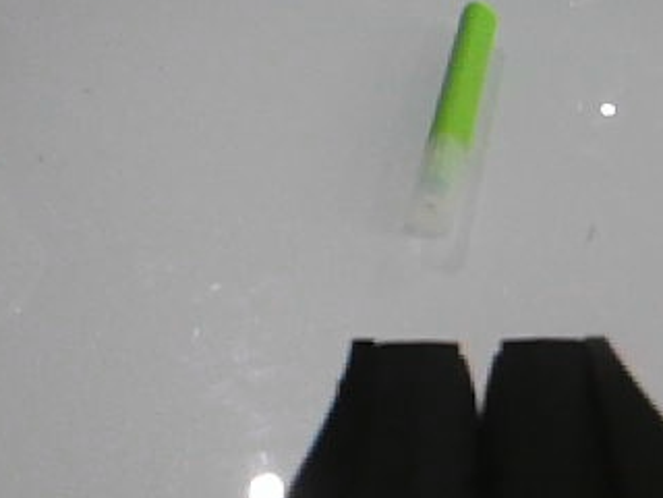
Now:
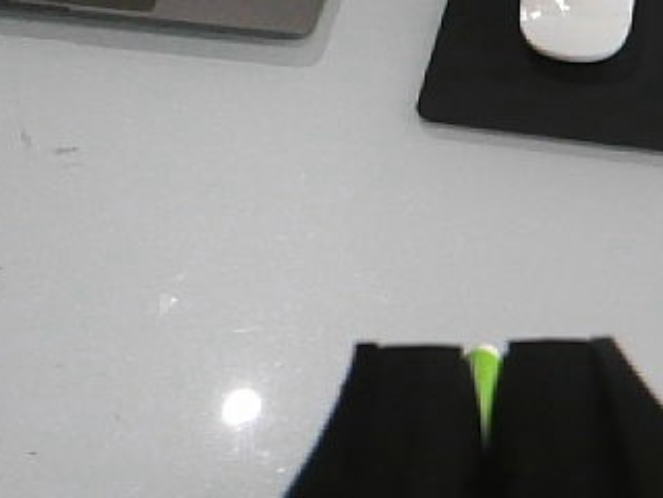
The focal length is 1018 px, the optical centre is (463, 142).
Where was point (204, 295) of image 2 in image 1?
[231, 1]
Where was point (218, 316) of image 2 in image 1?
[244, 11]
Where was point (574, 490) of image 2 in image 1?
on the gripper
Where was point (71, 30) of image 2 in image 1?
out of view
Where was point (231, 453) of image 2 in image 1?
[258, 84]
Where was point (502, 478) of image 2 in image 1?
on the gripper
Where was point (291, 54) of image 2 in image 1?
out of view
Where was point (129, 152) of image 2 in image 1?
out of view
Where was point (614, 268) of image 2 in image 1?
out of view
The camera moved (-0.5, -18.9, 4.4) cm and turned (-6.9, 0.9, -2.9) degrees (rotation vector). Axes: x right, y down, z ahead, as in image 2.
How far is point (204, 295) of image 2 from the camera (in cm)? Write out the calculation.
Same point in image 1: (231, 1)
Lens distortion: small
With the camera's turn undone = (231, 1) rotated by (6.9, -0.9, 2.9) degrees = (219, -140)
Disparity in y = -140 − 295 = -435 px
Pixels from centre = -140 − 142 = -282 px
Depth = (focal length × move down − pixels from centre × move ahead) ÷ disparity = (1018 × (-18.9) − (-282) × 4.4) ÷ (-435) = (-19240.2 − (-1240.8)) ÷ (-435) = -17999.4 ÷ (-435) = 41.4 cm
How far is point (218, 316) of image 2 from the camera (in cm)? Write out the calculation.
Same point in image 1: (244, 11)
Lens distortion: small
With the camera's turn undone = (244, 11) rotated by (6.9, -0.9, 2.9) degrees = (232, -129)
Disparity in y = -129 − 316 = -445 px
Pixels from centre = -129 − 142 = -271 px
Depth = (focal length × move down − pixels from centre × move ahead) ÷ disparity = (1018 × (-18.9) − (-271) × 4.4) ÷ (-445) = (-19240.2 − (-1192.4)) ÷ (-445) = -18047.8 ÷ (-445) = 40.6 cm
